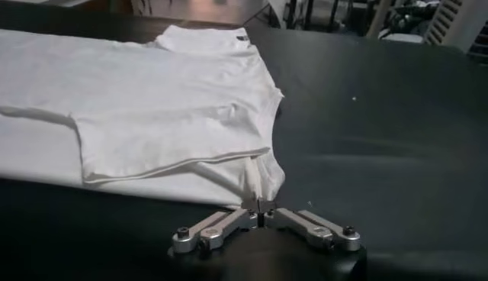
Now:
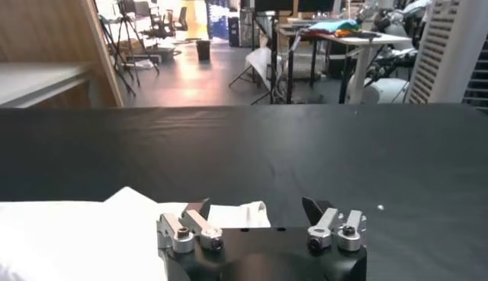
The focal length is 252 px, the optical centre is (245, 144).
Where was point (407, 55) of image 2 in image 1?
[428, 6]
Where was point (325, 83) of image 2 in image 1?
[343, 33]
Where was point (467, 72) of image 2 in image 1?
[478, 27]
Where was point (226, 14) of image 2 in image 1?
out of view
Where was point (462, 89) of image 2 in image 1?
[469, 43]
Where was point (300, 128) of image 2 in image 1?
[306, 48]
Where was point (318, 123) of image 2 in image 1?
[323, 46]
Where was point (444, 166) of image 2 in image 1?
[413, 84]
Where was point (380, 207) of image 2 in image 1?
[355, 100]
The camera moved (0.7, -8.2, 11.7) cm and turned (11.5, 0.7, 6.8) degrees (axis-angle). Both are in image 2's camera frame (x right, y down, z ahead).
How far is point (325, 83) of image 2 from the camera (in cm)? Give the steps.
Same point in image 1: (343, 33)
Lens distortion: small
With the camera's turn undone = (343, 33) rotated by (-11.5, -0.7, -6.8) degrees = (323, 80)
Shift in y = 80 - 83 = -3 px, too small to triangulate
Estimated depth ≈ 338.7 cm
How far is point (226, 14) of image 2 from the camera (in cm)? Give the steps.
Same point in image 1: out of view, so can't triangulate
Estimated depth ≈ 607.3 cm
